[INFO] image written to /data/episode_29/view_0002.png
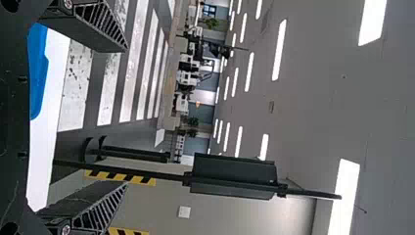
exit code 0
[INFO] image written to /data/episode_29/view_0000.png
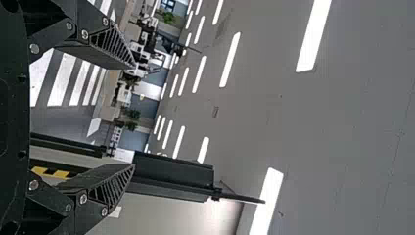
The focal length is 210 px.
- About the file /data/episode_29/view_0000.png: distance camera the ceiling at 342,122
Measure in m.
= 1.78
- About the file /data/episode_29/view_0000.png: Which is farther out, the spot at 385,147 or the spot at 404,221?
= spot at 385,147
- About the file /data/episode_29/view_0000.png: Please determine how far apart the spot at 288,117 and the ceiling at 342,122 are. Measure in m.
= 0.69
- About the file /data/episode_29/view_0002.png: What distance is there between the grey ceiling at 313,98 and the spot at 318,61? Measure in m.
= 0.52
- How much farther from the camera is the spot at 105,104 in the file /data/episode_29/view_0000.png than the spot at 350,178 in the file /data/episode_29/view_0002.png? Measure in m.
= 4.43
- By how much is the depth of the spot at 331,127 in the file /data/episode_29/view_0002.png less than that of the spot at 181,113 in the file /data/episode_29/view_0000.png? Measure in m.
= 5.11
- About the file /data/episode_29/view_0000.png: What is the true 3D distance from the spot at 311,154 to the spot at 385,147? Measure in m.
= 0.61
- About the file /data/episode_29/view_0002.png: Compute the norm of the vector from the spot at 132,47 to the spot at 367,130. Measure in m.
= 3.21
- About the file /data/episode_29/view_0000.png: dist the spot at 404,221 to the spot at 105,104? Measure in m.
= 6.82
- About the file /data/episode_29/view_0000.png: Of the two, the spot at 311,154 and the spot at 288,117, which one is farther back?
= spot at 288,117
